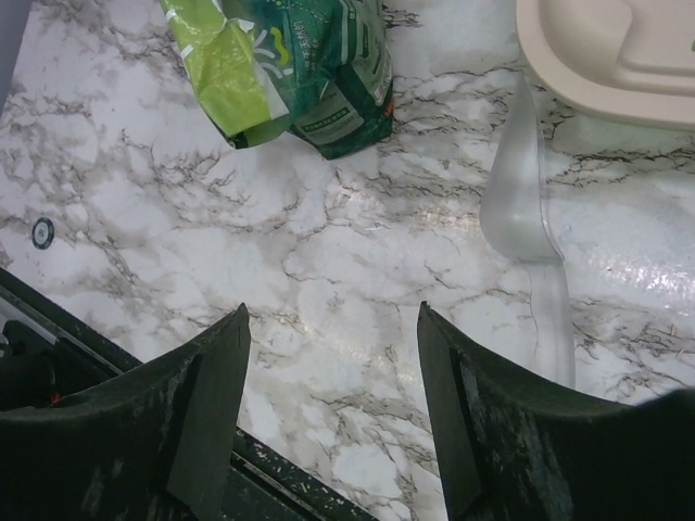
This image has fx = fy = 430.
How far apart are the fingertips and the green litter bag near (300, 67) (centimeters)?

Roughly 14.4 centimeters.

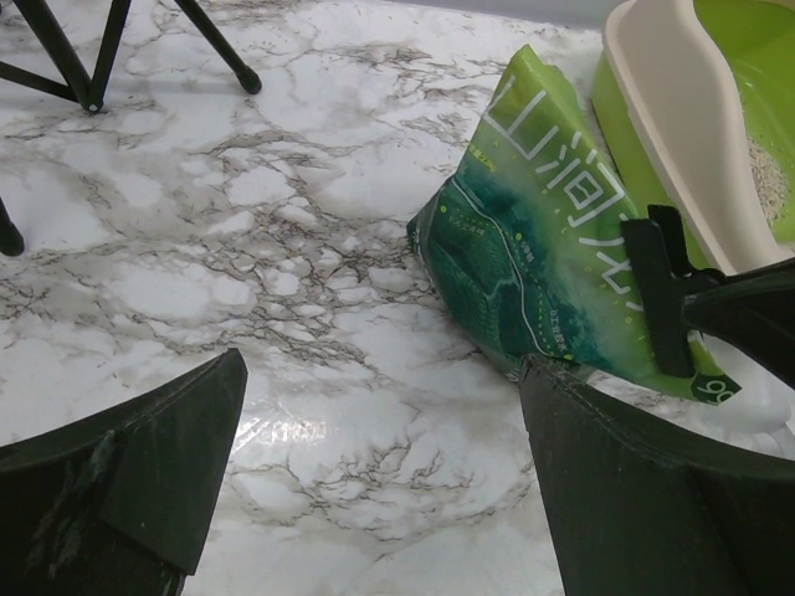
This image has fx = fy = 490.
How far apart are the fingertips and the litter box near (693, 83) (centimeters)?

Roughly 40.6 centimeters.

